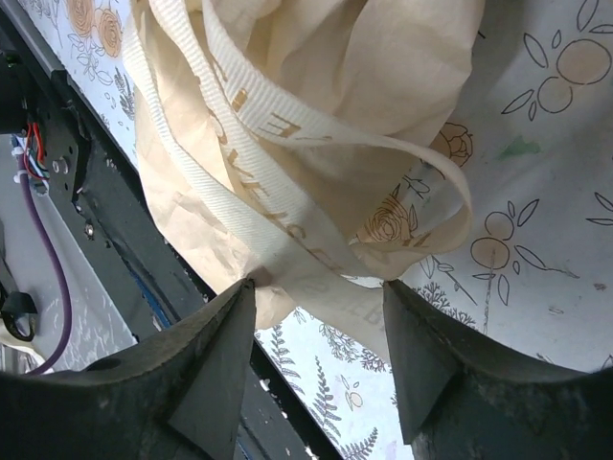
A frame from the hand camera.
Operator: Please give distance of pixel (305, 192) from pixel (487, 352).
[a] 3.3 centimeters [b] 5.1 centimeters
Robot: b
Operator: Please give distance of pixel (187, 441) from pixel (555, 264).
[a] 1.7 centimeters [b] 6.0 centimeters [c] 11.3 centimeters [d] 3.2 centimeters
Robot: c
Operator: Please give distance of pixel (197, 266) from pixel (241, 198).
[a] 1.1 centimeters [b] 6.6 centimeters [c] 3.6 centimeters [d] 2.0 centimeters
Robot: b
